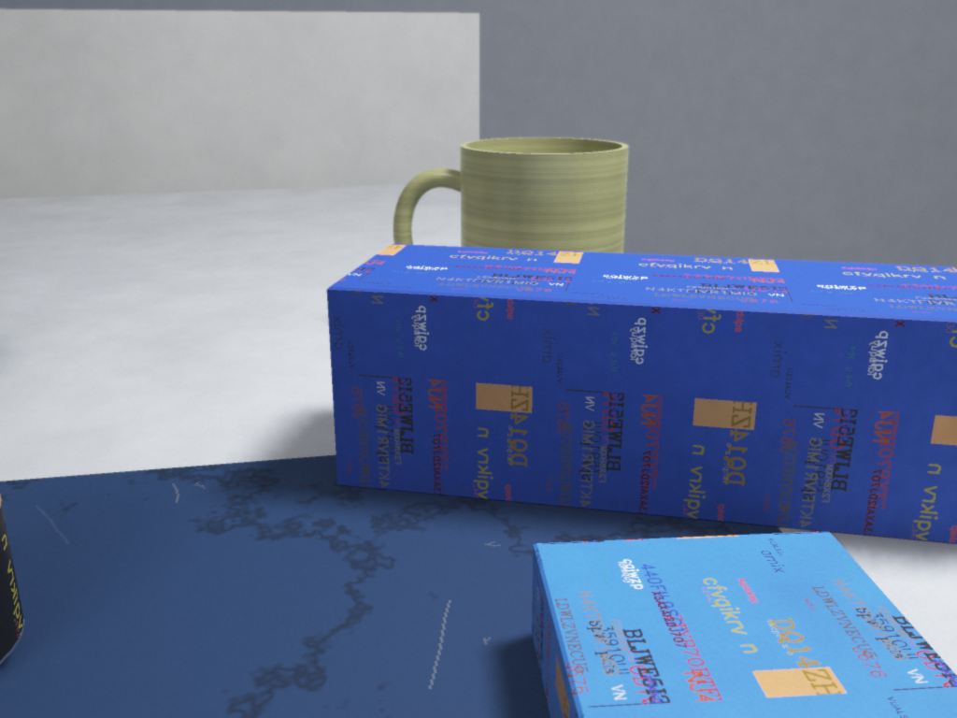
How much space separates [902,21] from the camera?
264.5 centimetres

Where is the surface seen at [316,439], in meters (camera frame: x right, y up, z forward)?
(-0.064, -0.032, 0.358)

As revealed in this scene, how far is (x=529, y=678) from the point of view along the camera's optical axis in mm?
222

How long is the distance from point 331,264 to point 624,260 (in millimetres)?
357

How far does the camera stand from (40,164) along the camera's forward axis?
0.936 metres

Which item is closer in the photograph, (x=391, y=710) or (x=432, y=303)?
(x=391, y=710)

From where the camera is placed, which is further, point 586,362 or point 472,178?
point 472,178

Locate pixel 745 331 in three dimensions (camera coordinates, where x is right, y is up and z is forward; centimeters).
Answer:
(8.0, 0.8, 27.3)

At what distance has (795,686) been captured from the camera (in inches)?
7.01

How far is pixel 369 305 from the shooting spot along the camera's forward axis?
29.5 cm

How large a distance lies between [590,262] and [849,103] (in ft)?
8.985

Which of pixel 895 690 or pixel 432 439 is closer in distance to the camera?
pixel 895 690

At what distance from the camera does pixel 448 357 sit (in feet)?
0.969

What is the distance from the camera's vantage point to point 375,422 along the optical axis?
308 mm

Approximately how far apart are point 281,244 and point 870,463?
53.2cm

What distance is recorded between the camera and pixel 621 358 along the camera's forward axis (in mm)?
284

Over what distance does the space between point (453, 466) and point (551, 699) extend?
11.3 centimetres
